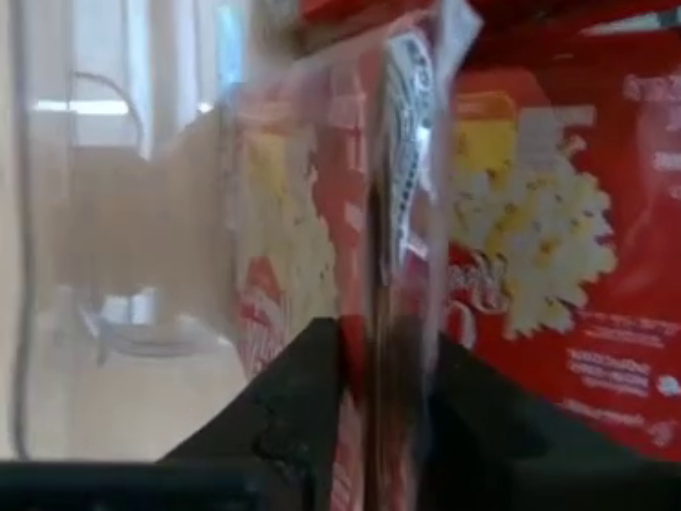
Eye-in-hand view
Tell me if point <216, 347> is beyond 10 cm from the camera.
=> yes
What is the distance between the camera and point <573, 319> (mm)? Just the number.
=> 144
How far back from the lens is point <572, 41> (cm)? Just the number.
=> 14.8
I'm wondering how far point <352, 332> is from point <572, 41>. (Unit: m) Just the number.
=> 0.103
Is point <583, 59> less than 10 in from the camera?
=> yes
